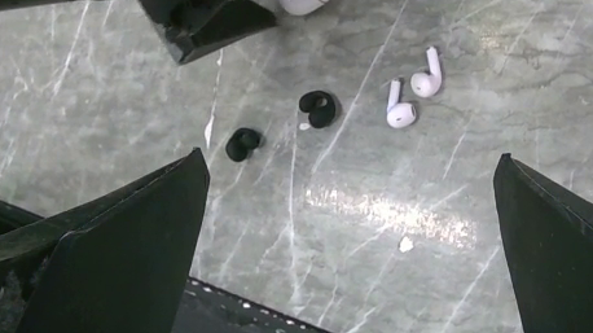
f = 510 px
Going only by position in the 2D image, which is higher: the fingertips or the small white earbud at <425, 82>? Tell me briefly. The small white earbud at <425, 82> is higher in the 2D image.
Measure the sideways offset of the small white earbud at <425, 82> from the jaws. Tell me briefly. 40 mm to the right, roughly.
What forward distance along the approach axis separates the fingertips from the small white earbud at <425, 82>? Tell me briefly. 128 mm more.
